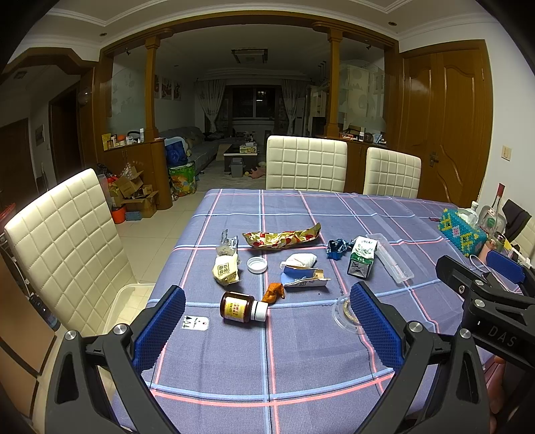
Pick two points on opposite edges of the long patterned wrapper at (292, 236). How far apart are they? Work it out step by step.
Real size ≈ 17.2 cm
Endpoints: (247, 243), (319, 233)
Size in the image = sqrt((319 - 247)^2 + (243 - 233)^2) = 73 px
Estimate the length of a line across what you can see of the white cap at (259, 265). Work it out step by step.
Real size ≈ 4.3 cm
Endpoints: (246, 265), (267, 265)
Size in the image = 267 - 246 = 21 px
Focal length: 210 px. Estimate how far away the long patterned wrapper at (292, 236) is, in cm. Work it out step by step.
Depth = focal length * real size / size in the image = 210 * 17.2 / 73 = 49.5 cm
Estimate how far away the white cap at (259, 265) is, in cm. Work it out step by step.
Depth = focal length * real size / size in the image = 210 * 4.3 / 21 = 43.0 cm
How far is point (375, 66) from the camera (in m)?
1.70
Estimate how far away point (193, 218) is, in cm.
58.5
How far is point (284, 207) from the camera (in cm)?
66.9
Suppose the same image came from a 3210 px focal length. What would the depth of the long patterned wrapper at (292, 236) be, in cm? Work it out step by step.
Depth = focal length * real size / size in the image = 3210 * 17.2 / 73 = 756.3 cm
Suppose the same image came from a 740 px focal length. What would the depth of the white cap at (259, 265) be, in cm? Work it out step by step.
Depth = focal length * real size / size in the image = 740 * 4.3 / 21 = 151.5 cm
